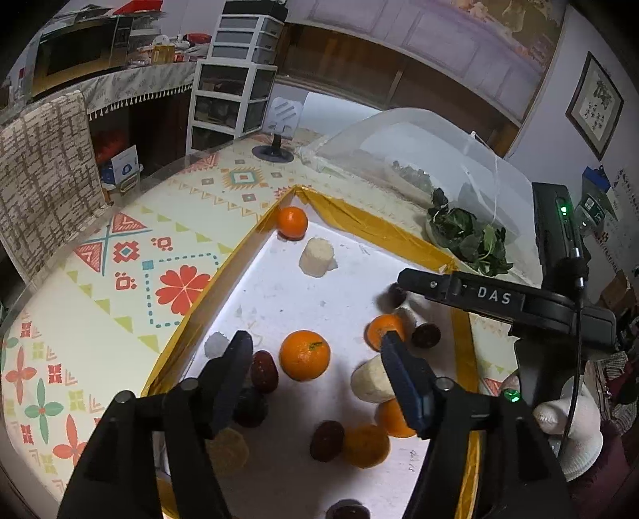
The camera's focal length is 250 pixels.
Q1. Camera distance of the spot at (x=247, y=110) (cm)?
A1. 107cm.

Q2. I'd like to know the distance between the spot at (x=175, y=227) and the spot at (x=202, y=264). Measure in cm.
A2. 6cm.

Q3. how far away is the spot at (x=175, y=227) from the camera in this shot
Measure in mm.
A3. 236mm.

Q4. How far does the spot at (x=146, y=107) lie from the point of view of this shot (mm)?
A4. 991mm.

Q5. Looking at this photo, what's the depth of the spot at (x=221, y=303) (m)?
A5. 0.19m.

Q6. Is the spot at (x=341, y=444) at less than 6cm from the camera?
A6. No.

